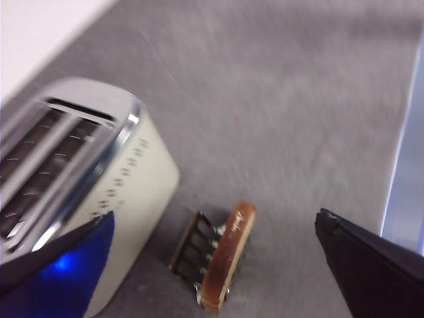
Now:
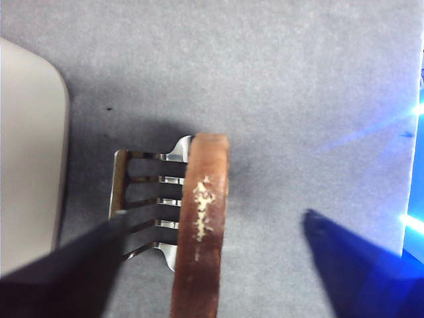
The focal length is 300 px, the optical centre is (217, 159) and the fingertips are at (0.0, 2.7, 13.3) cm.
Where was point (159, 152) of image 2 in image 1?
[214, 223]
